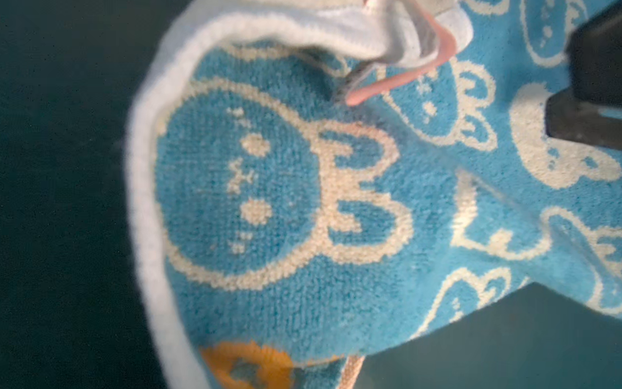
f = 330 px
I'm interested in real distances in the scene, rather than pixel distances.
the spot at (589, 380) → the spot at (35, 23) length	11.3 in
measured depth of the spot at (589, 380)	7.9 in
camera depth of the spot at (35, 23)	2.9 in
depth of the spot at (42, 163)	2.9 in
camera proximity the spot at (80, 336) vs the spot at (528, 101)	the spot at (80, 336)
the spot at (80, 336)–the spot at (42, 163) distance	1.7 in
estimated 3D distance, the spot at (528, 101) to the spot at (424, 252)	3.8 in
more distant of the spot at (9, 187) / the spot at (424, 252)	the spot at (424, 252)
